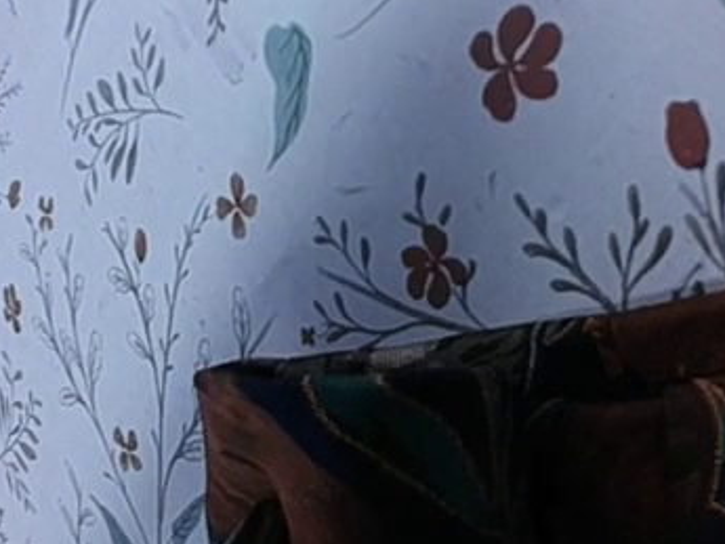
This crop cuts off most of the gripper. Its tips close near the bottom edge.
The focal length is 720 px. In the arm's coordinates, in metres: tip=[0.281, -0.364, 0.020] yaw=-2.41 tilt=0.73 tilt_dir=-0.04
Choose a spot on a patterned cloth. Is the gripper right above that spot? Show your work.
Patterned cloth: pixel (677, 492)
Where the gripper would land: (424, 535)
Offset right in the picture ≈ 0.034 m
Offset up in the picture ≈ 0.011 m
Picture right, in the arm's axes = (cos(yaw), sin(yaw)) = (cos(-2.41), sin(-2.41)) = (-0.744, -0.668)
Picture up, in the arm's axes = (-sin(yaw), cos(yaw)) = (0.668, -0.744)
Move = offset right × picture right + offset up × picture up = 0.034 × (-0.744, -0.668) + 0.011 × (0.668, -0.744) = (-0.018, -0.031) m
New position = tip + move = (0.281, -0.364) + (-0.018, -0.031) = (0.263, -0.395) m
Distance to move = √((-0.018)² + (-0.031)²) = 0.036 m
Lined up (within 0.02 m)? 0.036 ≥ 0.02, so no
